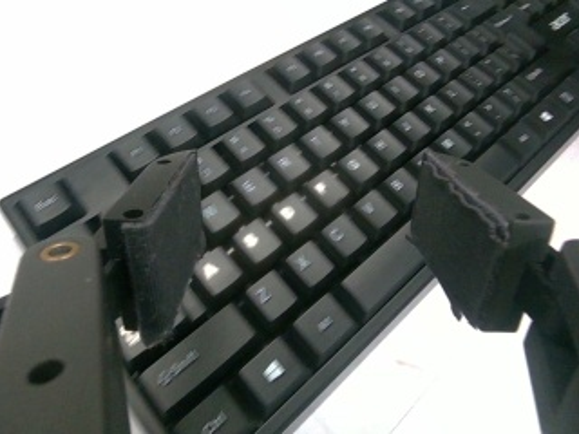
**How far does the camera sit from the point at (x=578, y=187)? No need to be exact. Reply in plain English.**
The z-distance from the camera to the point at (x=578, y=187) is 21 cm.

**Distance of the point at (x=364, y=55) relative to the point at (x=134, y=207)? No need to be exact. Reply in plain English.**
The point at (x=134, y=207) and the point at (x=364, y=55) are 17 cm apart.

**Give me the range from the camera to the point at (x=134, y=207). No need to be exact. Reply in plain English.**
In camera coordinates, the point at (x=134, y=207) has a depth of 8 cm.

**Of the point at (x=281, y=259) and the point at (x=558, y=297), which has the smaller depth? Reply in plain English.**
In this photo, of the point at (x=281, y=259) and the point at (x=558, y=297), the one closer to the camera is the point at (x=558, y=297).

